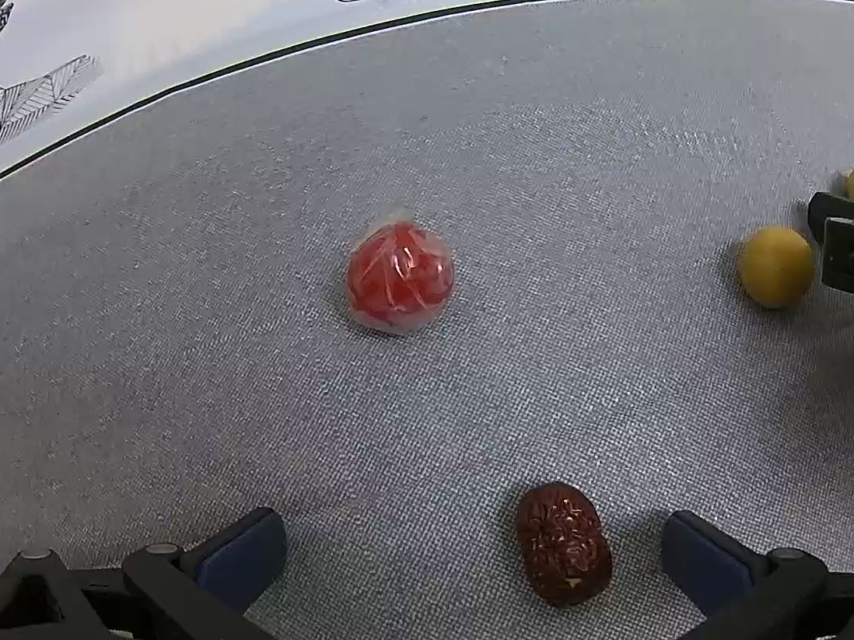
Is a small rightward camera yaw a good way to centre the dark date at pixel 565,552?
yes
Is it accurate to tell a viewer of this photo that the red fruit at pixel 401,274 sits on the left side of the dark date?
yes
